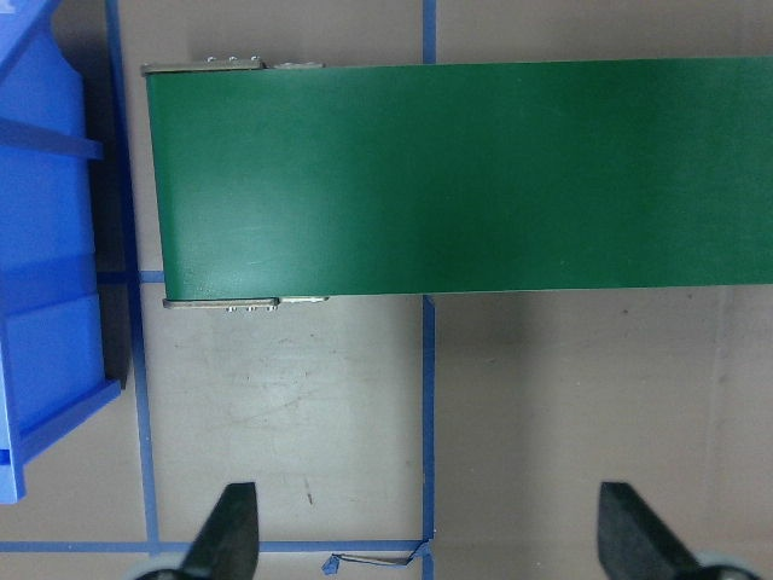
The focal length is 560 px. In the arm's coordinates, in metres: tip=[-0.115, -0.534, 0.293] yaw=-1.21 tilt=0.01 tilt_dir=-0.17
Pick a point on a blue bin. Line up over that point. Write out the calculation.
Blue bin: at (54, 386)
Where the gripper would land: (406, 323)
Error right in the picture ≈ -0.247 m
Error up in the picture ≈ -0.026 m
Picture right, in the arm's axes = (cos(yaw), sin(yaw)) = (cos(-1.21), sin(-1.21)) = (0.353, -0.936)
Picture up, in the arm's axes = (-sin(yaw), cos(yaw)) = (0.936, 0.353)
Move = error right × picture right + error up × picture up = -0.247 × (0.353, -0.936) + (-0.026) × (0.936, 0.353) = (-0.112, 0.222) m
Goal = tip + move = (-0.115, -0.534) + (-0.112, 0.222) = (-0.227, -0.312) m
Distance to move = √((-0.112)² + 0.222²) = 0.249 m
Already lined up (within 0.02 m)? 0.249 ≥ 0.02, so no
